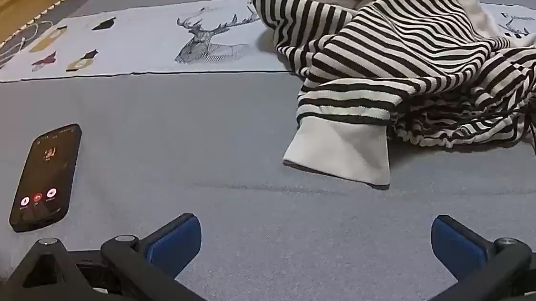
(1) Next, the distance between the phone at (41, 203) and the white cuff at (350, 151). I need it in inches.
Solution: Around 12.6 in, point to point.
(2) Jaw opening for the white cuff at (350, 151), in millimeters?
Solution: Roughly 48 mm.
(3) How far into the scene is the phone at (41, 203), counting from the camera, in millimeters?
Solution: 274 mm.
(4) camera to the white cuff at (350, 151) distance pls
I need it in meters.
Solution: Approximately 0.306 m.
